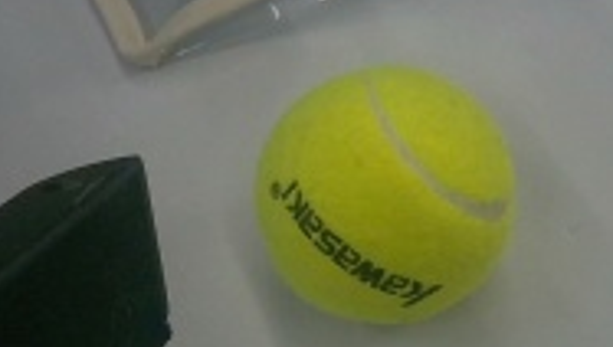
I'd like the distance from the camera to the spot at <34, 283>. Give it in millimetres. Roughly 72 mm
Which one is closer up, the spot at <27, 96> or the spot at <581, 198>? The spot at <581, 198>
At what distance from the camera does the spot at <1, 80> appear? Give it in millimetres. Roughly 282 mm
From where the camera sits, does the spot at <44, 224> lie nearer than the spot at <204, 234>? Reply YES or NO. YES
What's the depth to the spot at <109, 184>? Give it in millimetres. Roughly 85 mm
If I drew a straight line from the spot at <44, 224> to the spot at <27, 96>, how long would it be? Give it in millimetres. Roughly 211 mm
